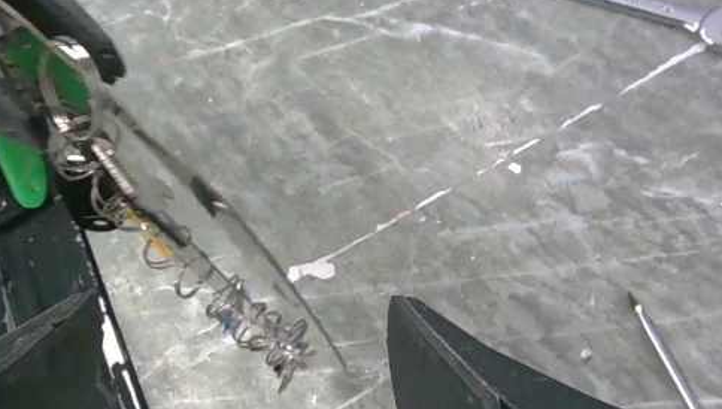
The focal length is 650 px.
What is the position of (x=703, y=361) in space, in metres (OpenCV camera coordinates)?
(0.163, 0.076, 0.333)

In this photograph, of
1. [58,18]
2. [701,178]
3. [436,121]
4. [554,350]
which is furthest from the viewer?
[436,121]

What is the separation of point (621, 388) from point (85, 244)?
32.8 cm

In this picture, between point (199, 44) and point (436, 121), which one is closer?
point (436, 121)

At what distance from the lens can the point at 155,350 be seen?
1.232 ft

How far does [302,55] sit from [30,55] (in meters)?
0.319

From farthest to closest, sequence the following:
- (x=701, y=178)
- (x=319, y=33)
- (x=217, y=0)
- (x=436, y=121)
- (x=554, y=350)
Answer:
(x=217, y=0) > (x=319, y=33) > (x=436, y=121) > (x=701, y=178) > (x=554, y=350)

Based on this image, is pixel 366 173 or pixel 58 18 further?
pixel 366 173

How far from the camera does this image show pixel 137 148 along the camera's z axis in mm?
150

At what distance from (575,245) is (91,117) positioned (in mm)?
288

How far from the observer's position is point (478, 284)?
36.6 cm

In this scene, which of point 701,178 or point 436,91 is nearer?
point 701,178

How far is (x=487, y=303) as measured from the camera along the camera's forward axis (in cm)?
36.0

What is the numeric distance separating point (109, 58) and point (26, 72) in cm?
2.0

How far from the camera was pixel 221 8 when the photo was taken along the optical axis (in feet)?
1.593

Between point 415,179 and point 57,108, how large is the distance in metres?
0.275

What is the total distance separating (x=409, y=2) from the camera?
0.458 metres

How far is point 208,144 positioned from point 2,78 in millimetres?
296

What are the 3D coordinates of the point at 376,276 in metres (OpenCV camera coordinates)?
(0.008, 0.042, 0.376)

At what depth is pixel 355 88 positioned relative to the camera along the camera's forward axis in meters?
0.434

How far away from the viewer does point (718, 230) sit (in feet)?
1.183

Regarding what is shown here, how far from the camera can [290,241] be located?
1.291 ft

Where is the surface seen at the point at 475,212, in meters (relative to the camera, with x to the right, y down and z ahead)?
(0.064, 0.005, 0.384)
